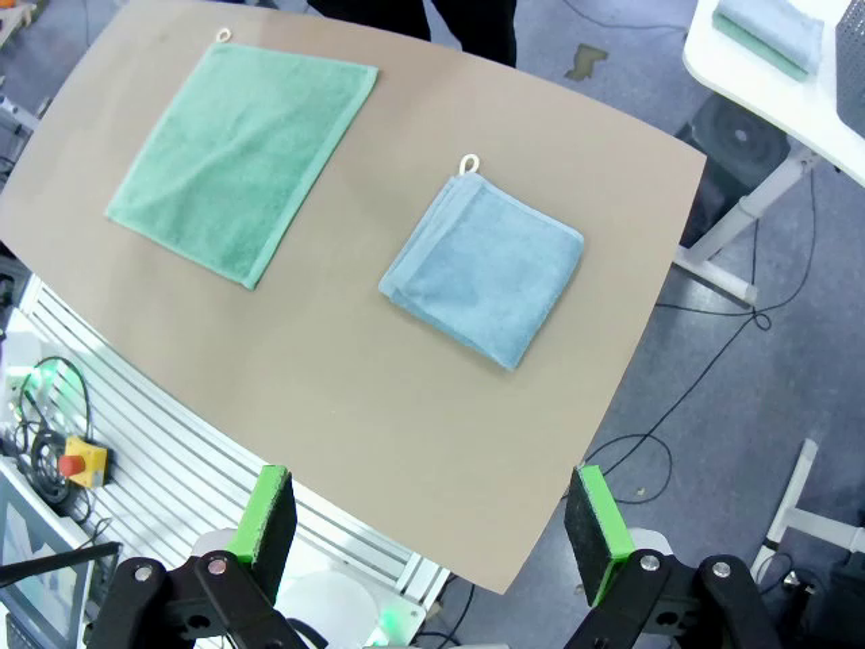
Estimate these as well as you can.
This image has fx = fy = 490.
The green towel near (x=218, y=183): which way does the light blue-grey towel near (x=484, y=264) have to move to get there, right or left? left
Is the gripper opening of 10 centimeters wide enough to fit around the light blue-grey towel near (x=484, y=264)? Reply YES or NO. NO
